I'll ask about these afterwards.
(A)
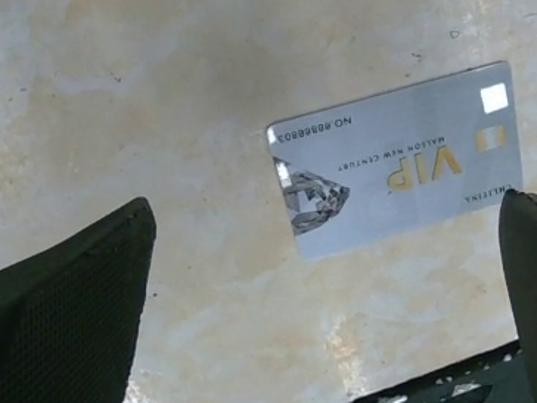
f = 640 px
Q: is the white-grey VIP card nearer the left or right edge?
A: Right.
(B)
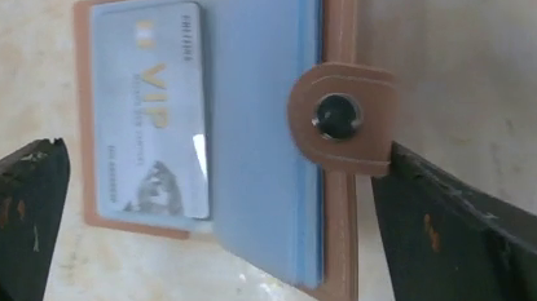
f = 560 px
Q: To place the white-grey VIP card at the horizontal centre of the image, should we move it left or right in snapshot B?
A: Right.
